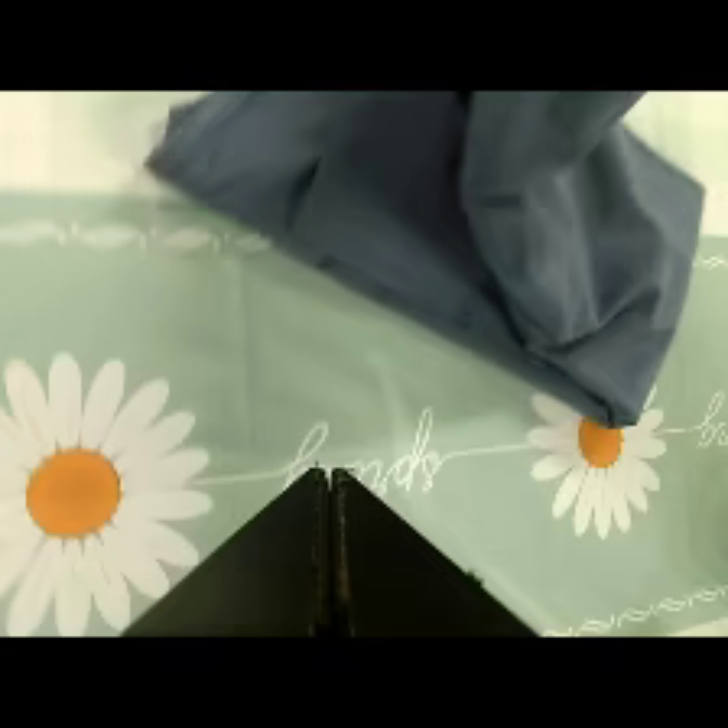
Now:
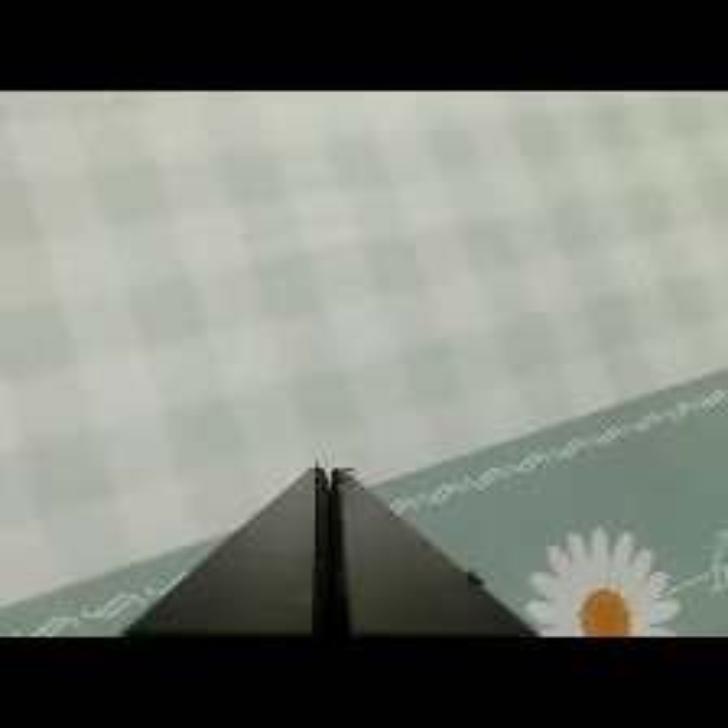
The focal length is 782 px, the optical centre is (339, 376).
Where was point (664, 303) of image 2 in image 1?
[726, 139]
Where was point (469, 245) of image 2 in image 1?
out of view
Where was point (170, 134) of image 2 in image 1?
out of view
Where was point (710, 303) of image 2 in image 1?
out of view
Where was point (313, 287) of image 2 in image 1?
out of view
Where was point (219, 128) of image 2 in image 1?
out of view
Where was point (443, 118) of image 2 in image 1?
out of view
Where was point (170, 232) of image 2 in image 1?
out of view
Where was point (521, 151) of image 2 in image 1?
out of view
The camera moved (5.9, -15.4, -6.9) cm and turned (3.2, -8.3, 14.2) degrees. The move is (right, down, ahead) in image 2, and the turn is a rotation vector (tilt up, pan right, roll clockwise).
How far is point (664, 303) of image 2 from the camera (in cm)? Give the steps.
Match in image 1: (726, 139)
Lens distortion: small
With the camera's turn undone = (726, 139) rotated by (-3.2, 8.3, -14.2) degrees = (796, 62)
Parallax in y = 62 − 303 = -241 px
Pixels from centre = 62 − 376 = -314 px
Depth = (focal length × move down − pixels from centre × move ahead) / parallax = (782 × (-15.4) − (-314) × (-6.9)) / (-241) = (-12042.8 − 2166.6) / (-241) = -14209.4 / (-241) = 59.0 cm
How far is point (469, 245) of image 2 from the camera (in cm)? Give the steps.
Match in image 1: out of view, so can't triangulate
Depth ≈ 53.9 cm
